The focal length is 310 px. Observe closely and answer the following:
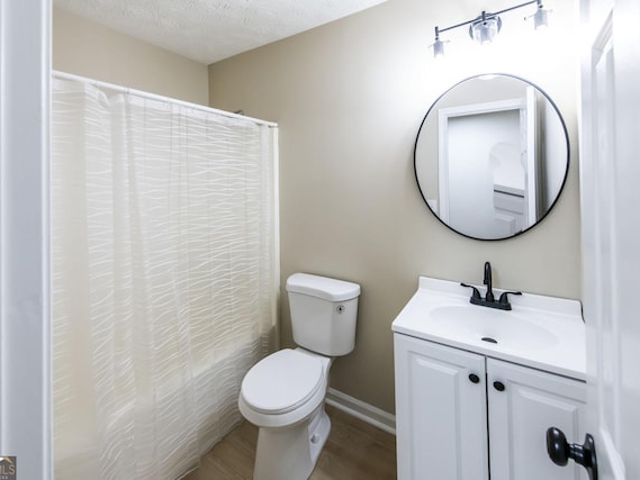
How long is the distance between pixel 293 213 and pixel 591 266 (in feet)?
5.39

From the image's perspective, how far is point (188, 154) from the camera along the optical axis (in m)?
1.52

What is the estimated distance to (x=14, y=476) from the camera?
11.5 inches

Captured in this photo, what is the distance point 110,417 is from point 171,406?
0.28 metres

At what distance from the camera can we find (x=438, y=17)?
5.00 ft

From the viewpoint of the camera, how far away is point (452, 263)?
5.17 feet

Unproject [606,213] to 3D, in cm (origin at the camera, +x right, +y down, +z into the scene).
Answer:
(45, -4, 51)

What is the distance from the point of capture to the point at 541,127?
1.37 m

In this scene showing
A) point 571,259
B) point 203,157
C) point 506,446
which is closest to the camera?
point 506,446

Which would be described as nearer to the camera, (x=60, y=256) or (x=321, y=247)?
(x=60, y=256)

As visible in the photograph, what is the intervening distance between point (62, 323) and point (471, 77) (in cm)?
202

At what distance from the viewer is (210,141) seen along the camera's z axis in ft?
5.35

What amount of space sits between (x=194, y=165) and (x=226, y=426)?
1498 mm

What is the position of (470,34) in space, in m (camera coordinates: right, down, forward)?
(0.65, -0.90, 1.37)

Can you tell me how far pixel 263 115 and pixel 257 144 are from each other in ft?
1.07

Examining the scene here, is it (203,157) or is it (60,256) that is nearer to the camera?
(60,256)

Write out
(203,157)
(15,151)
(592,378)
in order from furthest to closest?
1. (203,157)
2. (592,378)
3. (15,151)

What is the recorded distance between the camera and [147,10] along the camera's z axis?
165cm

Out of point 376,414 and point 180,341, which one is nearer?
point 180,341

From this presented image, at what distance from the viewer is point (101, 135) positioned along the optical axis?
46.1 inches

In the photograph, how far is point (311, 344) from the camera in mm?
1823

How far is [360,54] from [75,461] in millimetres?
2326

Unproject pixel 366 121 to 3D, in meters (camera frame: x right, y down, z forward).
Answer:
(0.26, -0.67, 1.75)
